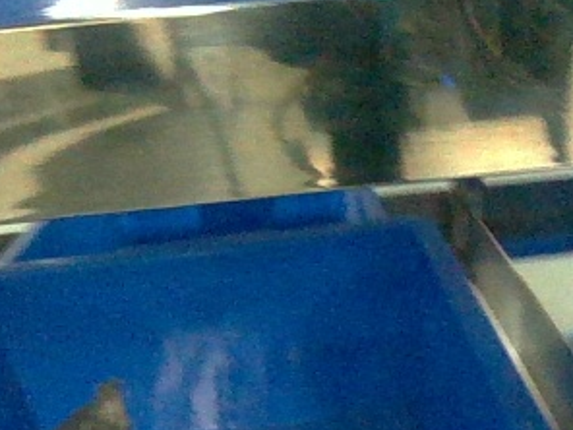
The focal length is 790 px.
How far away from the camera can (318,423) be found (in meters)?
0.630

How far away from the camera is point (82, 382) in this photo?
61.3 cm

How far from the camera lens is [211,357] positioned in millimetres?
613

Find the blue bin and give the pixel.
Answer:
[293, 415]

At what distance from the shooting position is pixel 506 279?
0.808m

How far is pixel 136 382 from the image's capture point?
616 millimetres

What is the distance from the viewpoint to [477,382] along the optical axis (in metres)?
0.421
